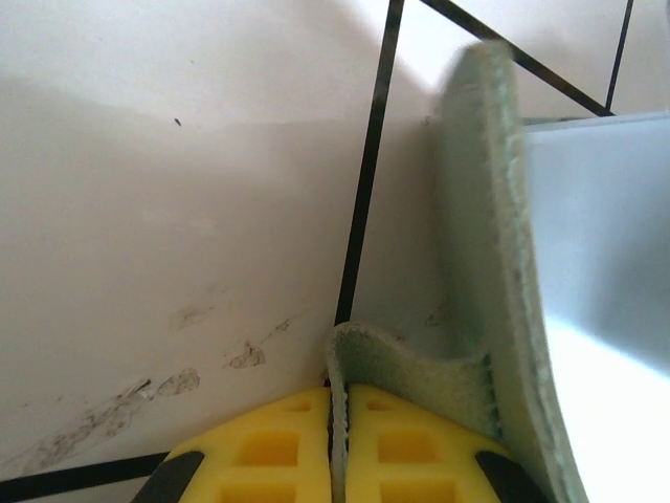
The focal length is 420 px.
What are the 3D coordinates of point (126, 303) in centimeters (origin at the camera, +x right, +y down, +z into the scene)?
(-3.3, 0.8, 6.6)

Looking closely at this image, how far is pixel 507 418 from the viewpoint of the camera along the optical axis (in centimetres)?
7.2

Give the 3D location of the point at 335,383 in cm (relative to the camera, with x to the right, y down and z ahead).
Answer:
(0.1, 2.7, 8.6)

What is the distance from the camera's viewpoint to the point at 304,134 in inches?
3.11

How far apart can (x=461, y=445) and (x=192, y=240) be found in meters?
0.055

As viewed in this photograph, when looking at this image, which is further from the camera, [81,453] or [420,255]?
[420,255]

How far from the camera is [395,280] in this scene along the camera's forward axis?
0.098 metres

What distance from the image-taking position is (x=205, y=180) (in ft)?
0.229

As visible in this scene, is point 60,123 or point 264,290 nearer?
point 60,123

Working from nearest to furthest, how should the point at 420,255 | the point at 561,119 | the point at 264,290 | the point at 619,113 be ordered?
the point at 264,290 → the point at 420,255 → the point at 561,119 → the point at 619,113

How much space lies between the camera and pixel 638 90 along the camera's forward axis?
15.3 cm

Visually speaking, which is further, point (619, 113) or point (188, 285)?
point (619, 113)

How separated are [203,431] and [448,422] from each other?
4.4cm

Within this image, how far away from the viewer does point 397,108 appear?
0.091 meters

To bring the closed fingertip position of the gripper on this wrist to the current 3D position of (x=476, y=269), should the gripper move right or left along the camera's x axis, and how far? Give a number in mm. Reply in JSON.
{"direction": "right", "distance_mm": 27}

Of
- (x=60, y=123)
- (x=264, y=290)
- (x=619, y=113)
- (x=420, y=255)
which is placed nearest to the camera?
(x=60, y=123)

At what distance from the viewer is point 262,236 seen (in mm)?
77

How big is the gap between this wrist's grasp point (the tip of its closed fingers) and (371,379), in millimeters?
9

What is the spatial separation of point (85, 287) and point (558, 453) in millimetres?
75

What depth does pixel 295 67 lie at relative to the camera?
76 mm

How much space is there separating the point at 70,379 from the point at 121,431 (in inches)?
0.50

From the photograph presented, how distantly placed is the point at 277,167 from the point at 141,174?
0.024 m

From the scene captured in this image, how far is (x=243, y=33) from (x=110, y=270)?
45 mm

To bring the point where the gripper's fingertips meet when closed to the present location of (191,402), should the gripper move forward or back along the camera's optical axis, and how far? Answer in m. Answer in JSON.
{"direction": "back", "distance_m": 0.019}

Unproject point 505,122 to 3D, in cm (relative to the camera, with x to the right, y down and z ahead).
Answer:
(2.9, -2.2, 7.0)

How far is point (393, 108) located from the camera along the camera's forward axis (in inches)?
3.54

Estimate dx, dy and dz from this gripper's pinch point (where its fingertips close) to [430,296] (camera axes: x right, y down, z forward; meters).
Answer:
(0.024, -0.023, 0.012)
